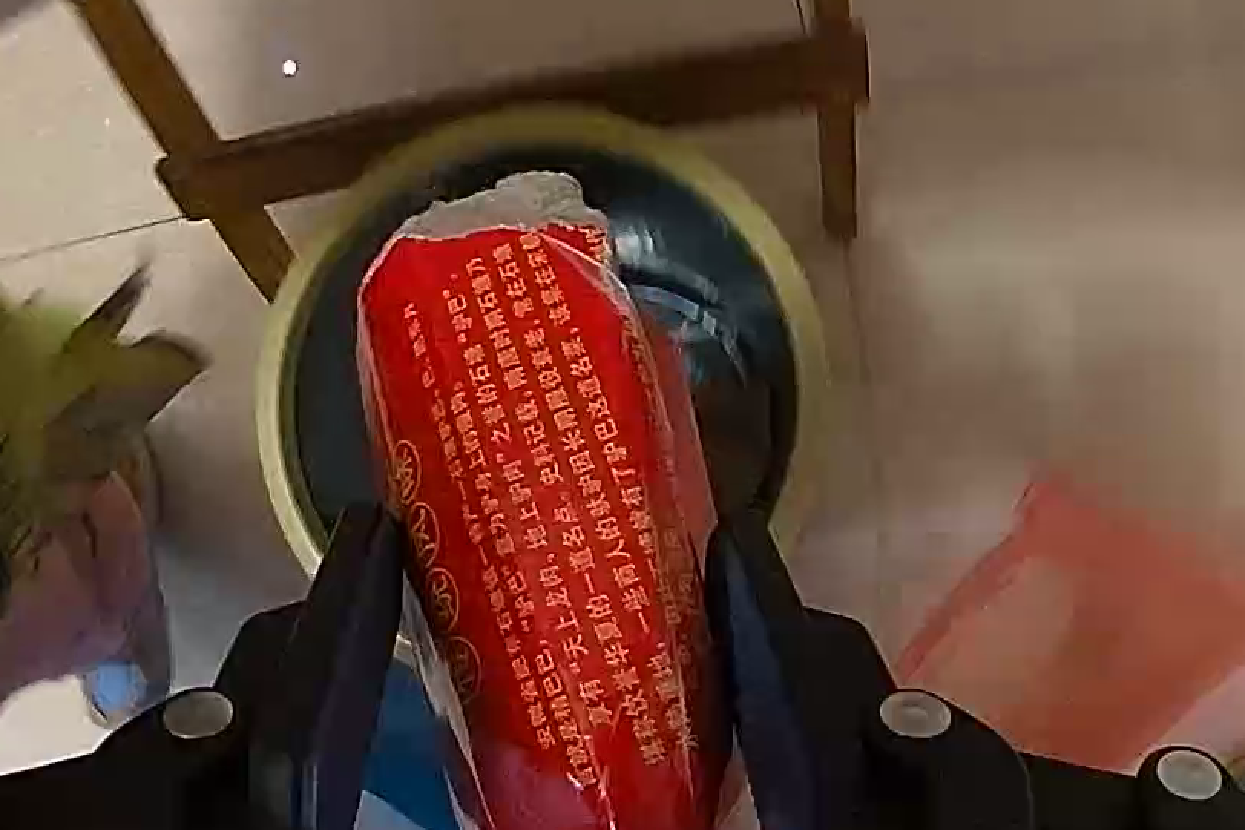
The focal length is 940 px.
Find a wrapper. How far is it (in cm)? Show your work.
Position in the image: (522, 395)
Edge pixels: (415, 606), (702, 548)
Apparent span = √((702 − 415)² + (606 − 548)²) = 293 px
Actual span ≈ 3.4 cm
Distance from the camera = focal length × actual span ÷ apparent span = 940 × 3.4 ÷ 293 = 10.9 cm
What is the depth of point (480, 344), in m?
0.112
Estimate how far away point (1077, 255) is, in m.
0.626
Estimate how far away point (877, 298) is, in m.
0.655
